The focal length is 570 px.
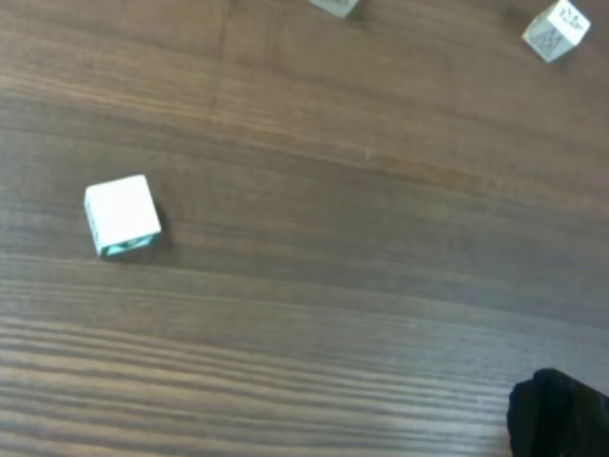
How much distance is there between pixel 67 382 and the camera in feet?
0.89

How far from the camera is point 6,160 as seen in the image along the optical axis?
0.28 m

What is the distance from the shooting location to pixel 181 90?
32.9cm

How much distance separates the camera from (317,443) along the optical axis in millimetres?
311

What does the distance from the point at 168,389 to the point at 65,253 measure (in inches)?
3.44

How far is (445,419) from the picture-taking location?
13.55 inches

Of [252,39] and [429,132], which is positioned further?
[429,132]

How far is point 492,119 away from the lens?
0.42 m

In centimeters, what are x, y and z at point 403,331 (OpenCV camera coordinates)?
(5.8, 6.1, 34.7)

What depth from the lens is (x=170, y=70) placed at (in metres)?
0.33

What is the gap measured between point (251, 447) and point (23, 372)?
0.392 feet

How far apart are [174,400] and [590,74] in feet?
1.35

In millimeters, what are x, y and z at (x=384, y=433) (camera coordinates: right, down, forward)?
(43, 114, 327)

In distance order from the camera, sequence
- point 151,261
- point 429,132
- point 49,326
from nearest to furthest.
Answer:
point 49,326
point 151,261
point 429,132

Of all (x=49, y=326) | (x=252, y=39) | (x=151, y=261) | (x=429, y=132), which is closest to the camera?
(x=49, y=326)

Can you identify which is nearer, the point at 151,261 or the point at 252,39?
the point at 151,261

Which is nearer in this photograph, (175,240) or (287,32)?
(175,240)

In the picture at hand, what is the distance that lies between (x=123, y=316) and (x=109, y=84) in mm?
131

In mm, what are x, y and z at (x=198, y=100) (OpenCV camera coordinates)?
(-64, -76, 332)

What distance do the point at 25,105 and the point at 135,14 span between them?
0.09 meters

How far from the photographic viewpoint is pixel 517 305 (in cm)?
38.5

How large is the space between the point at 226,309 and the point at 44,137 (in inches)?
5.31

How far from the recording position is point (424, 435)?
337mm
